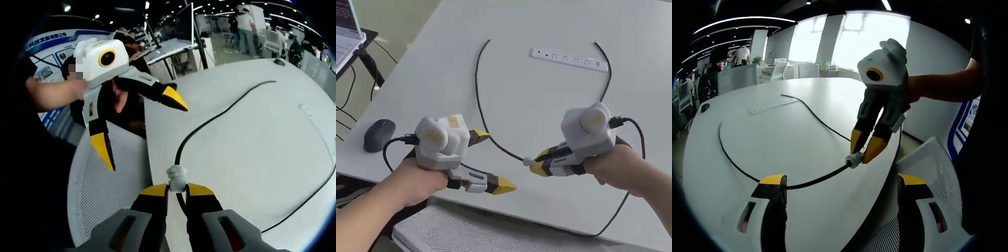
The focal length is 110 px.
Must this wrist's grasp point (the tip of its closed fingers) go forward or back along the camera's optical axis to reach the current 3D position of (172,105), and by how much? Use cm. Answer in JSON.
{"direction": "forward", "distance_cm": 5.2}

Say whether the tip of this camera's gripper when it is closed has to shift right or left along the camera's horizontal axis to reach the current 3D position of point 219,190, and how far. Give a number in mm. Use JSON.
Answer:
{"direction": "right", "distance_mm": 91}

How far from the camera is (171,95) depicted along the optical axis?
170mm

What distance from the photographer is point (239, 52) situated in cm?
234.1

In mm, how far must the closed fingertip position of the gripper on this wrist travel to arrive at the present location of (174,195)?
116

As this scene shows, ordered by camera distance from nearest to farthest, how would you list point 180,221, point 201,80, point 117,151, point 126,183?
point 180,221, point 126,183, point 117,151, point 201,80

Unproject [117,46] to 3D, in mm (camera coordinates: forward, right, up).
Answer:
(106, -75, 114)

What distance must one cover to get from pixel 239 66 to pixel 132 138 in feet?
2.116

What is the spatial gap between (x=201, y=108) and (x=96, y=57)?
1.031ft

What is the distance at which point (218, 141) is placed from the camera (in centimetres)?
25.8

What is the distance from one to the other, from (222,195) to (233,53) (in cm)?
375.0

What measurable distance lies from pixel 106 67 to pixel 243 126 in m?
0.324

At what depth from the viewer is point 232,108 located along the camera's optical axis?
0.997 feet

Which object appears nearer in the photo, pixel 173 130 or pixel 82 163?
pixel 82 163

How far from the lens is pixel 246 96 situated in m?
0.315

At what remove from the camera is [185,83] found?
18.69 inches

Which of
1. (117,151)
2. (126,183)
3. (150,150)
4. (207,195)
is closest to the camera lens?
(207,195)

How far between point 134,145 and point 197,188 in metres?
0.273

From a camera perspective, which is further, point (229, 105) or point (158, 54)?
point (158, 54)

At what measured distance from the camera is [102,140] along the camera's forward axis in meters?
0.116

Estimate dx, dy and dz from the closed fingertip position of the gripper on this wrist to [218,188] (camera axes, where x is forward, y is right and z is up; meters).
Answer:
(0.066, 0.088, -0.058)

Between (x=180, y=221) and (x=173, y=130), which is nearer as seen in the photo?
(x=180, y=221)

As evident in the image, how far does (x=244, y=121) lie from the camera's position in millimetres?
266

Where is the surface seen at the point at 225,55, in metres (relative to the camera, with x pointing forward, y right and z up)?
(2.388, 1.523, 2.154)

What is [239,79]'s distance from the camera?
384 millimetres

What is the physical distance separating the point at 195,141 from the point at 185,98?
19.8cm

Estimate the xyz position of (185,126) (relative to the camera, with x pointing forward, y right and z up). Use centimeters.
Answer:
(32.4, 3.5, 1.3)
